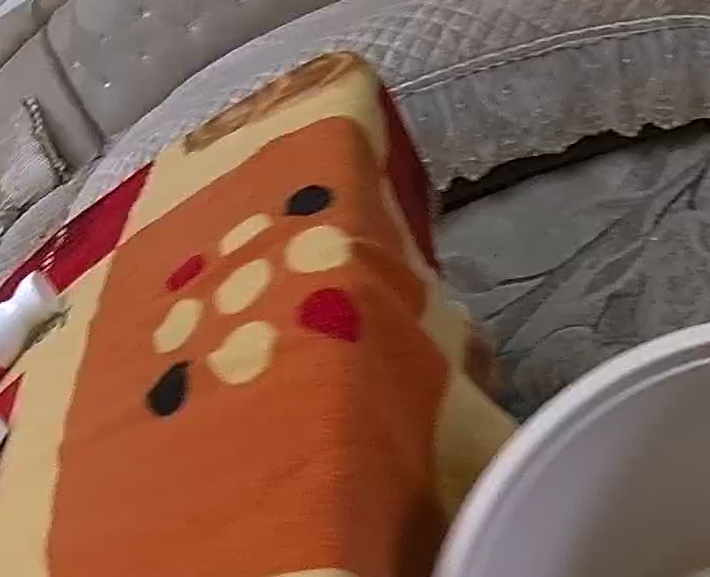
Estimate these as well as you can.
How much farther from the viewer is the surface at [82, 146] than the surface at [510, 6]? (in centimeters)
~83.2 cm
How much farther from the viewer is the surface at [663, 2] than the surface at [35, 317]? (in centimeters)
~44.1 cm
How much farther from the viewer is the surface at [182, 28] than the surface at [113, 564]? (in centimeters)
~133.1 cm
